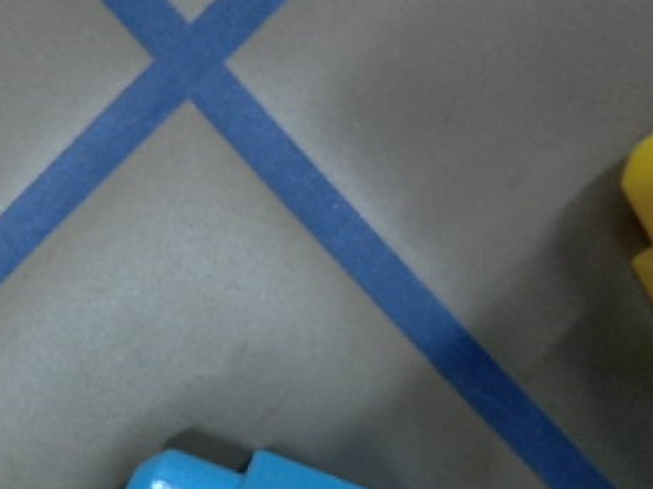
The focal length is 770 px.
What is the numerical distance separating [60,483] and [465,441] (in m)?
0.088

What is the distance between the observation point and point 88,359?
0.160 m

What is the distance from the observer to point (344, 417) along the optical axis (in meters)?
0.160

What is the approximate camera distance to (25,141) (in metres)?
0.157

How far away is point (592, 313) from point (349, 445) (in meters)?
0.057

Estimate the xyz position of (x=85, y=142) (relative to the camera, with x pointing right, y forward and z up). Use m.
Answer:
(-0.049, 0.157, 0.021)

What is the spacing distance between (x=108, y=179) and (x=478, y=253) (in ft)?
0.252

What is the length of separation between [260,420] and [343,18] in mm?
83

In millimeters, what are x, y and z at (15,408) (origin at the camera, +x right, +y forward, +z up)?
(-67, 161, -35)

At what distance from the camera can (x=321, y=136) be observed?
0.156 m

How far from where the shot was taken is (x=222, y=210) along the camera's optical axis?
6.18 inches

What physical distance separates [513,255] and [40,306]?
0.099m

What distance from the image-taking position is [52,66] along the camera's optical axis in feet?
0.511

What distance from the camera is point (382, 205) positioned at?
0.513 feet

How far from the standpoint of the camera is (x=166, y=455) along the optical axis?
14.6 centimetres

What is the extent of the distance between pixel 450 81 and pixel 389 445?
7.5 centimetres

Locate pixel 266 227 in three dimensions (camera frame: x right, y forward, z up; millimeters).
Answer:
(-12, 157, 3)

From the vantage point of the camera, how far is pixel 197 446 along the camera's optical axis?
0.528 ft
